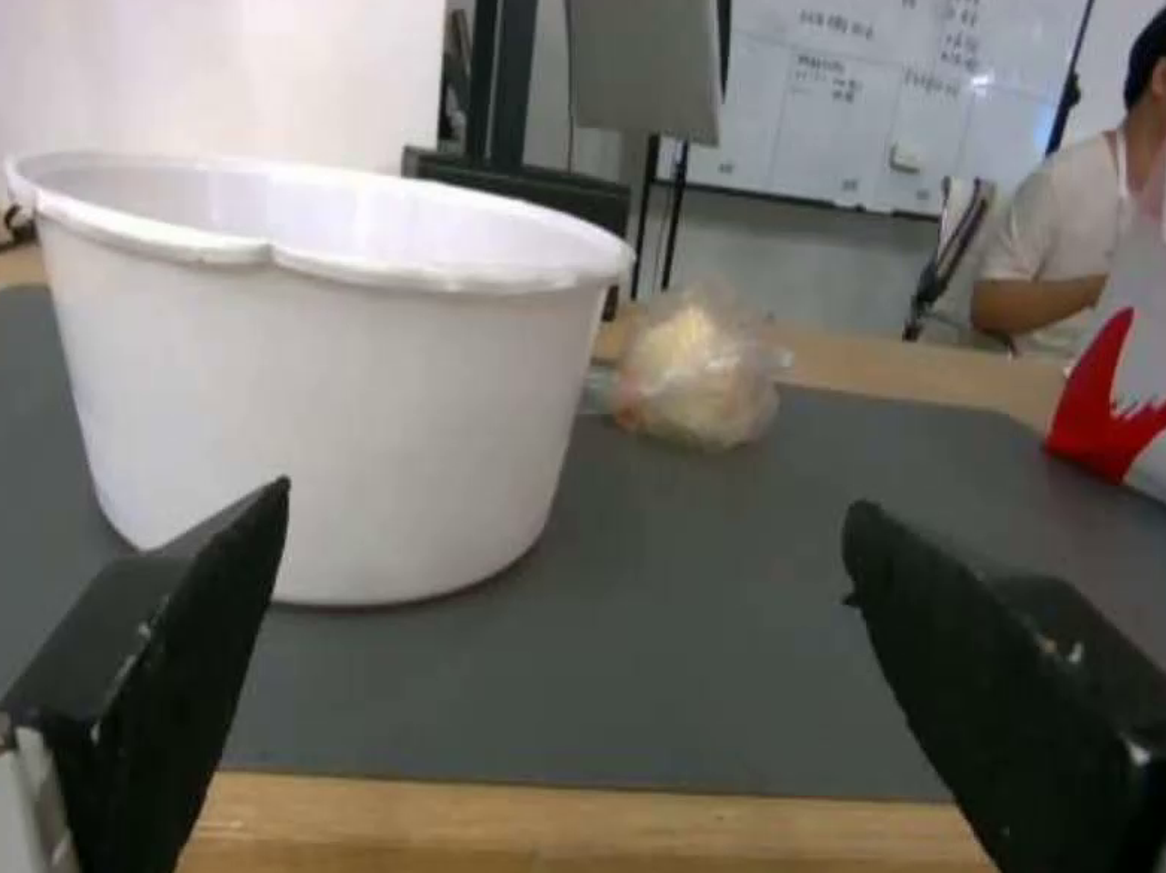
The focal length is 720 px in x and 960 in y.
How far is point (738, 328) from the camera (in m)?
0.423
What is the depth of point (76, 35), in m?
0.711
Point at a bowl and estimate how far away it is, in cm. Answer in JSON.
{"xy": [316, 359], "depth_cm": 19.9}
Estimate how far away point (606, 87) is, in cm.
186.3
